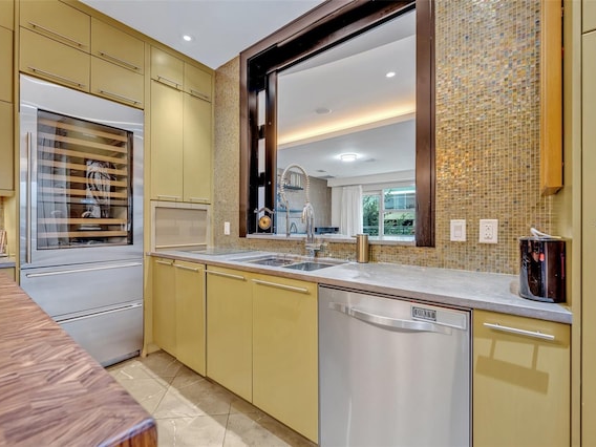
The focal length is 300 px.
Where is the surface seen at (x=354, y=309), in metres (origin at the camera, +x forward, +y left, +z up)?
(1.28, -0.24, -0.37)

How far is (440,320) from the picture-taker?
1082 millimetres

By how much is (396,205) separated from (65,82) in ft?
10.1

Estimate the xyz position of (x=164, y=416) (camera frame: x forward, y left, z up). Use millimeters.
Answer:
(1741, 797, -1144)

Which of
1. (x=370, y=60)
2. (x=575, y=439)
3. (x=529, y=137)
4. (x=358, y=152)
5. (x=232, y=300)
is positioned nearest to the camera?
(x=575, y=439)

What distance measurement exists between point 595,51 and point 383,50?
1.94 m

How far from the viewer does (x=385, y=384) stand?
1201 millimetres

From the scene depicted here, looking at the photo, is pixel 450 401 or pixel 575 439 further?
pixel 450 401

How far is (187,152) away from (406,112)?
2.47 m

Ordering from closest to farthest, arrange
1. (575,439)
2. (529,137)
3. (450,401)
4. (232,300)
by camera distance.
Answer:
(575,439)
(450,401)
(529,137)
(232,300)

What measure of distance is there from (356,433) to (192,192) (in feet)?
7.59

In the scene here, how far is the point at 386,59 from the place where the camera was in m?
2.63

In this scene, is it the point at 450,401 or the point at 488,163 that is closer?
the point at 450,401

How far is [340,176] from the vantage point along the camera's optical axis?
5.25 m

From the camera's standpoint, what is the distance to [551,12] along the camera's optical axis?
1059mm

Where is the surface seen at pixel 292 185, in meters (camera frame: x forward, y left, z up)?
(2.93, 0.06, 0.38)

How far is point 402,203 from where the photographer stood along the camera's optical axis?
307 cm

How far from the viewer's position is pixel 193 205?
2831mm

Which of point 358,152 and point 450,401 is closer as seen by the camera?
point 450,401

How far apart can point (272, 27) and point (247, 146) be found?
0.95m

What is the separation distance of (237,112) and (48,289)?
79.5 inches

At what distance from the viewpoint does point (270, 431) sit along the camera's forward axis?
1.63m

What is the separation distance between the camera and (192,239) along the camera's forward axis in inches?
113
